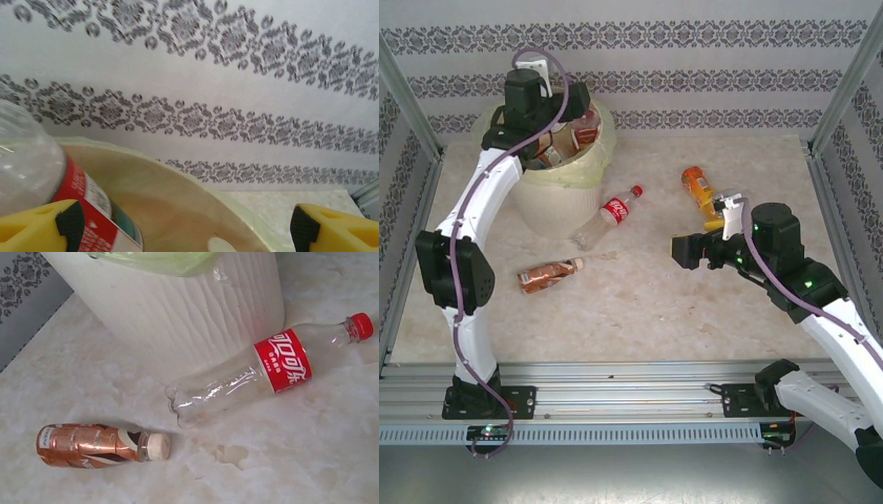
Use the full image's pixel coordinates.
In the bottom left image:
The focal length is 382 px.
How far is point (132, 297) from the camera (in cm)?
35.8
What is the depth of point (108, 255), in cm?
31.3
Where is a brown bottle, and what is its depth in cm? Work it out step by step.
Location: (91, 444)
Endpoints: (36, 445), (170, 445)
Size in the image = 170 - 36 = 134 px
Physical size ≈ 16.9 cm
Distance from the camera = focal length * physical size / size in the image = 382 * 16.9 / 134 = 48.2 cm
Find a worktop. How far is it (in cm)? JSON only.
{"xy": [347, 485], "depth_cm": 36.4}
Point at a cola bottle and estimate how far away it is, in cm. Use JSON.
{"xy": [270, 365], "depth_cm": 41.4}
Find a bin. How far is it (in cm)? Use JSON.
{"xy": [202, 293], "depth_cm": 36.3}
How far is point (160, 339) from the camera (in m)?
0.411
